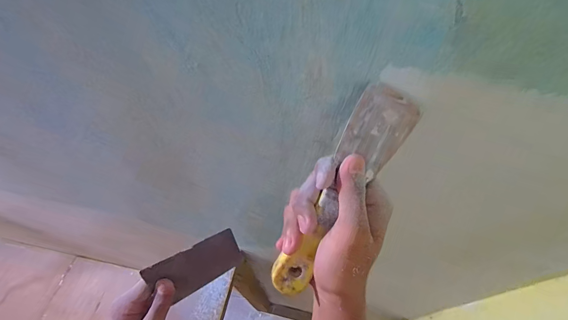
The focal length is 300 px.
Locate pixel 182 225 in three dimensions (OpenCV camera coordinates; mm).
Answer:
(-187, 122, 561)

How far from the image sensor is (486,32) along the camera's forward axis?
177mm

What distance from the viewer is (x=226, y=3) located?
0.20m

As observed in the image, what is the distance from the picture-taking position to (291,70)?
23.5 centimetres

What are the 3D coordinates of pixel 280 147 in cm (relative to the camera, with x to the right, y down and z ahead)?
(-0.3, -1.3, 33.1)

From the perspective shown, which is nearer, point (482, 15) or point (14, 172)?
point (482, 15)

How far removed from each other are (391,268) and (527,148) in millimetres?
309

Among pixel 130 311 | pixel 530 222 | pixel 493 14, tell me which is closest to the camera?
pixel 493 14

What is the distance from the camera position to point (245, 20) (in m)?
0.21

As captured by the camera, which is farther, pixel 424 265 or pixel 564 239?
pixel 424 265

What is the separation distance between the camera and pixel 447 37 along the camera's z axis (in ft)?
0.60

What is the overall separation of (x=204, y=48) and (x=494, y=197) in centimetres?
50.0

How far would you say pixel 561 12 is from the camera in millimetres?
160

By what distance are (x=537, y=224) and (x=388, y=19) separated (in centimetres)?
43.1

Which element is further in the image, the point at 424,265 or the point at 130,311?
the point at 424,265

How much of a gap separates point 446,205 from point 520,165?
132mm

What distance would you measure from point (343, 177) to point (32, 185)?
1.28 metres

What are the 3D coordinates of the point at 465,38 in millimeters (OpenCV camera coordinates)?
(109, -73, 182)

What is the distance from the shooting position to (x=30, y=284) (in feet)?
5.41

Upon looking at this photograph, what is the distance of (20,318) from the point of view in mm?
1590

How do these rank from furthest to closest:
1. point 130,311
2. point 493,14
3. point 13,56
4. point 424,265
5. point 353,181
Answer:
1. point 13,56
2. point 424,265
3. point 130,311
4. point 353,181
5. point 493,14

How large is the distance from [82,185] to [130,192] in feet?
0.63

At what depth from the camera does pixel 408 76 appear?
0.702 feet
